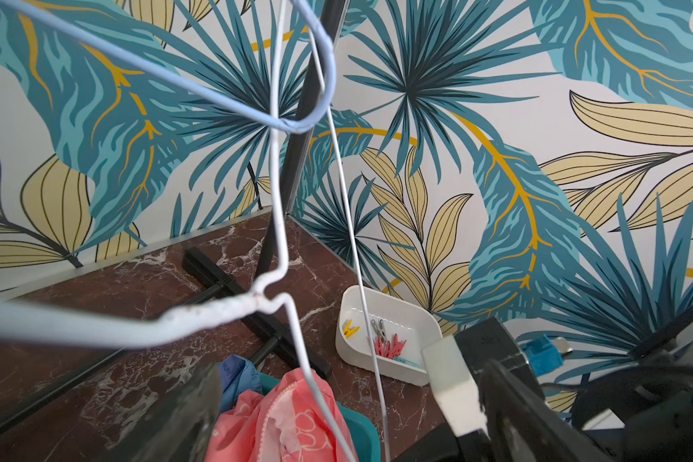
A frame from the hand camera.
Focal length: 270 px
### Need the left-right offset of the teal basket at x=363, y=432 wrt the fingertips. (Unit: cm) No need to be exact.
2 cm right

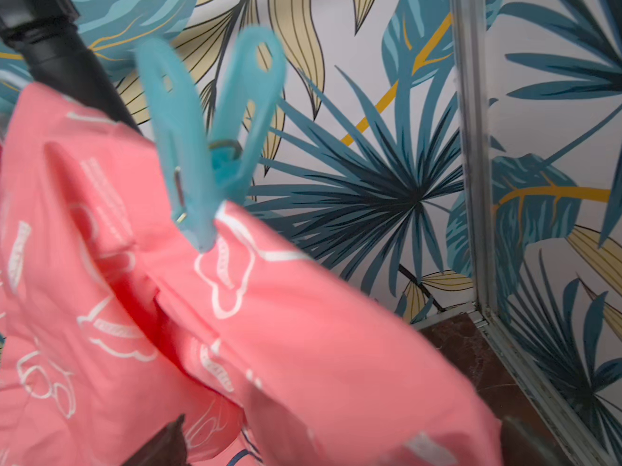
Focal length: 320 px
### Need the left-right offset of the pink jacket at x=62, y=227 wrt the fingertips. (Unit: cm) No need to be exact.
11 cm left

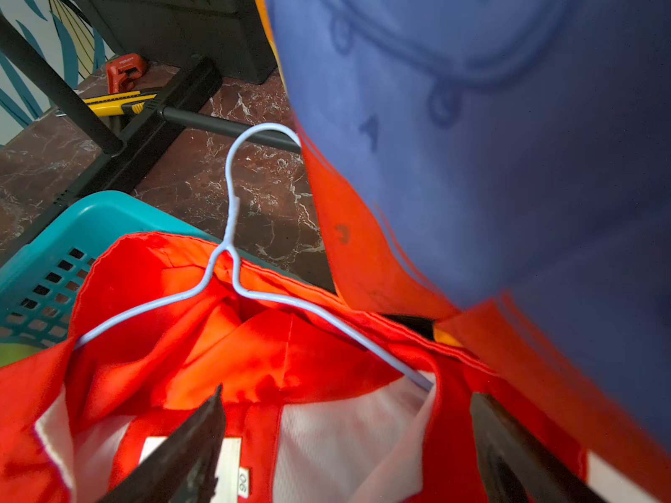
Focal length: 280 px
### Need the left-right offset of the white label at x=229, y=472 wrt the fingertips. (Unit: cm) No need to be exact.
5 cm left

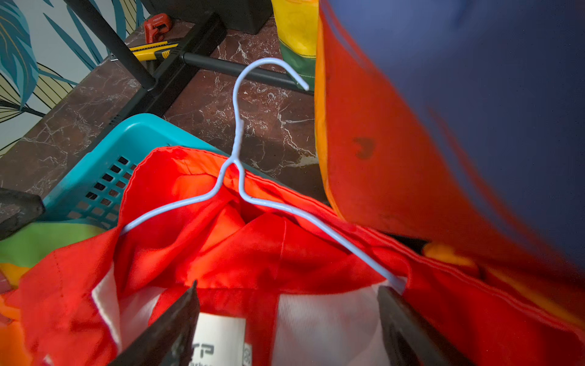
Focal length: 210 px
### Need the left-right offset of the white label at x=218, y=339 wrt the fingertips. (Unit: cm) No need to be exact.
4 cm left

